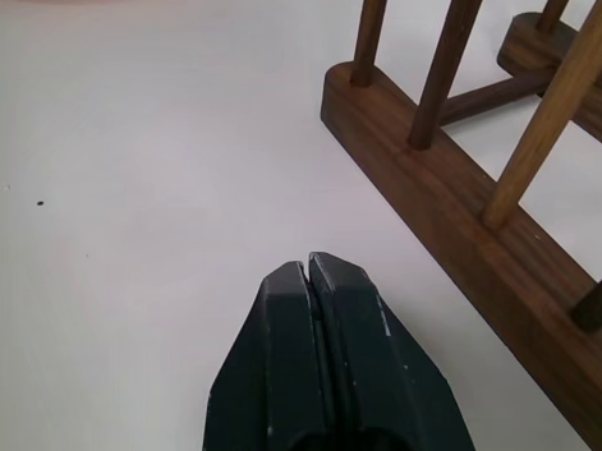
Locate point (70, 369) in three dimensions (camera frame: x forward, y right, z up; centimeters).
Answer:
(13.5, -6.4, -4.1)

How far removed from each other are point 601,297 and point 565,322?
0.045 ft

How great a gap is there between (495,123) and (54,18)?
0.21m

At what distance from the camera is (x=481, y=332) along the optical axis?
0.16 meters

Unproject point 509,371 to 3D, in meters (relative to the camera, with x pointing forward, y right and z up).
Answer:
(0.150, 0.061, -0.043)

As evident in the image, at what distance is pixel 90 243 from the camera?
163mm

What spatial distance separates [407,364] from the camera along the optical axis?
0.07 meters

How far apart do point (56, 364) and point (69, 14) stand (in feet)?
0.62

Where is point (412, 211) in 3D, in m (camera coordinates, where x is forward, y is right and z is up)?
(0.175, 0.038, 0.005)

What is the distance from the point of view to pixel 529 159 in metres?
0.14

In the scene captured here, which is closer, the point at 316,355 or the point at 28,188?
the point at 316,355

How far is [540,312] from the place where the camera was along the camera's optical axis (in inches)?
5.62

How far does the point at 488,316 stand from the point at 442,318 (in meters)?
0.01

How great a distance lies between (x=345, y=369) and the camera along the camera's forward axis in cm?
6.4

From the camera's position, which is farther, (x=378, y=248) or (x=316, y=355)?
(x=378, y=248)

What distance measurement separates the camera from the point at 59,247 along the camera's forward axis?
161mm

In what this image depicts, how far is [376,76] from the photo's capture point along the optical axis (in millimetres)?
200

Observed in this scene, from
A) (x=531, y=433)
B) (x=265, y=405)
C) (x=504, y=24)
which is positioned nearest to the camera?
(x=265, y=405)

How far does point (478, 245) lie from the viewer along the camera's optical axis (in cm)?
15.6

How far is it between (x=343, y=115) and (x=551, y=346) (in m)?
0.11

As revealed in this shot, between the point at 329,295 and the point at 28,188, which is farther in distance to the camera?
the point at 28,188

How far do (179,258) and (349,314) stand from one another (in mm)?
102

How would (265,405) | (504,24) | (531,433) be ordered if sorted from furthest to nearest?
(504,24) > (531,433) > (265,405)
